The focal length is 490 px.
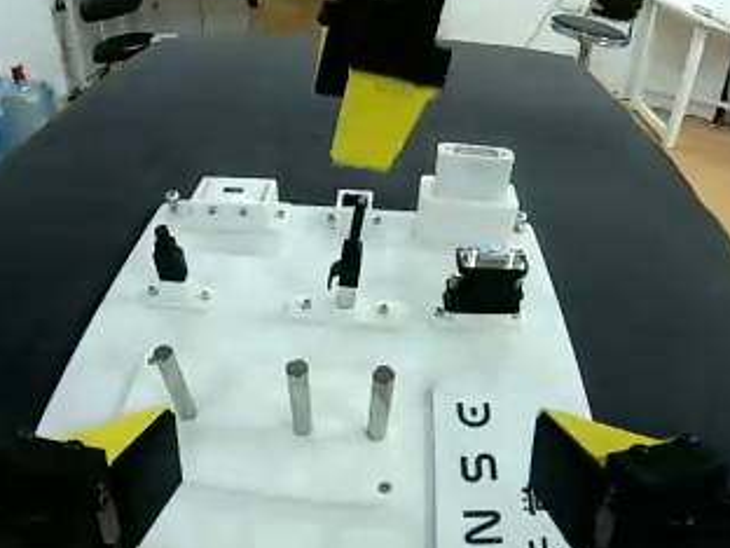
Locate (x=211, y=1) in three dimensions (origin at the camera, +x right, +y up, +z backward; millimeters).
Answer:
(-865, 1526, -2379)

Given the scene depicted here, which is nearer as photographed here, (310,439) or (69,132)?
(310,439)

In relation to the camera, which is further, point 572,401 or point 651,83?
point 651,83

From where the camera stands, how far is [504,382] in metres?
0.22

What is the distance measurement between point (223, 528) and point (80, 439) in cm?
10.4

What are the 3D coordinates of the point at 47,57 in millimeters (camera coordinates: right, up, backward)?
(-1631, 1081, -1968)

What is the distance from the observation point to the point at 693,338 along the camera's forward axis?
0.817 feet

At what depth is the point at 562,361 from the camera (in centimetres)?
23.3

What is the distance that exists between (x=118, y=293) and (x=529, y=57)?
67.0 centimetres

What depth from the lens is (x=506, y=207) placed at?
284 millimetres

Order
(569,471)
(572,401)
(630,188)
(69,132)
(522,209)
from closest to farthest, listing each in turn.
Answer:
(569,471) < (572,401) < (522,209) < (630,188) < (69,132)

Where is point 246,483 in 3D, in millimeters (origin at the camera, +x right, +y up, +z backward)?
(-45, -82, -176)

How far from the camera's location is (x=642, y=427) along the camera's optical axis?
20.5cm

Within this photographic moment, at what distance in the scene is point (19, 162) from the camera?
1.270 feet

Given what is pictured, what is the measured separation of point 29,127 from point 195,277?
1.79 m

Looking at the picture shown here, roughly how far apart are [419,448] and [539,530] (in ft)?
0.20

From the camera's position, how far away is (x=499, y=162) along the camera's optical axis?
273 mm

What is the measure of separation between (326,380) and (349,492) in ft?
0.18

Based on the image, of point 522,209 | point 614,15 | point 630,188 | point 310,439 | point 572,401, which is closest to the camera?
point 310,439

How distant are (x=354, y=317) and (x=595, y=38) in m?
2.00

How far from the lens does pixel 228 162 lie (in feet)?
1.26

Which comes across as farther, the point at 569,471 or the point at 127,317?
the point at 127,317

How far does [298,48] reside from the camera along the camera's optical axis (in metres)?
0.64
